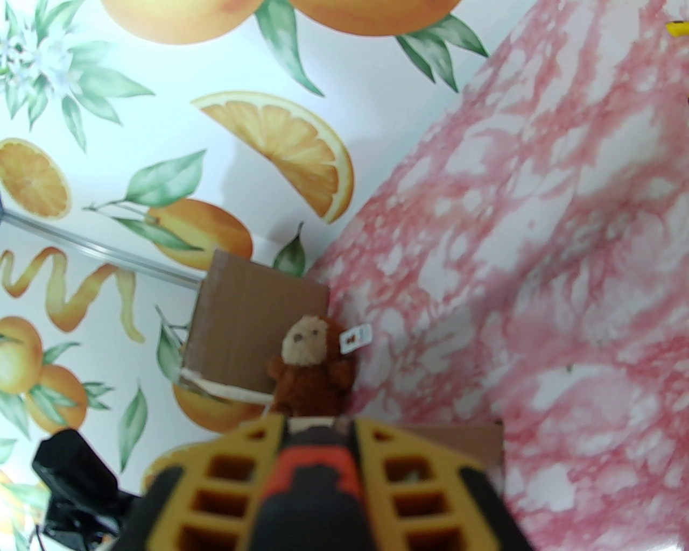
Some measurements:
Q: At what distance from the camera does the surface at <297, 397> appear? (in mm)
A: 475 mm
Q: Which one's further back, the surface at <218, 530> or the surface at <382, 129>?
A: the surface at <382, 129>
Q: Let me check the distance from the surface at <148, 178> to the surface at <297, 397>. (in mm)
A: 519 mm
Q: The surface at <232, 330> vs the surface at <148, 178>: is the first one farther from the camera?
A: nope
